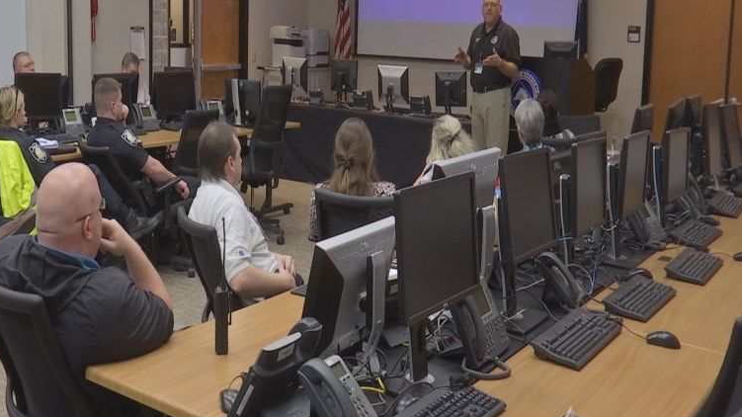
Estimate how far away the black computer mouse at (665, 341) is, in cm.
271.1
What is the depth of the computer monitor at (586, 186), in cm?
347.9
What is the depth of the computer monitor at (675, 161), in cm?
428.5
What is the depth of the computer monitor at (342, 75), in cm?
925.0
